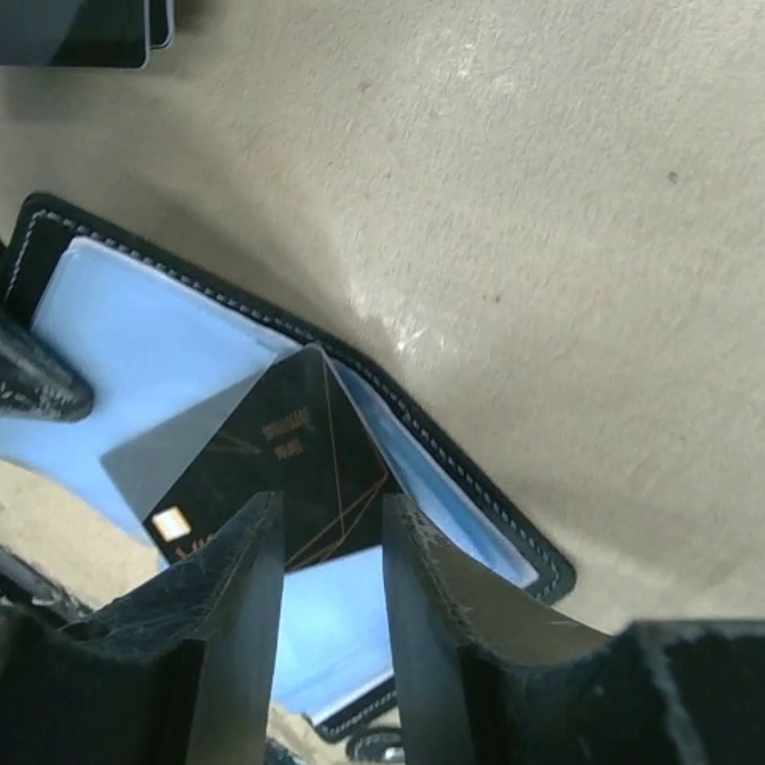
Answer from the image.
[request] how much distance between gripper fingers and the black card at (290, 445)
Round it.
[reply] Approximately 3 cm.
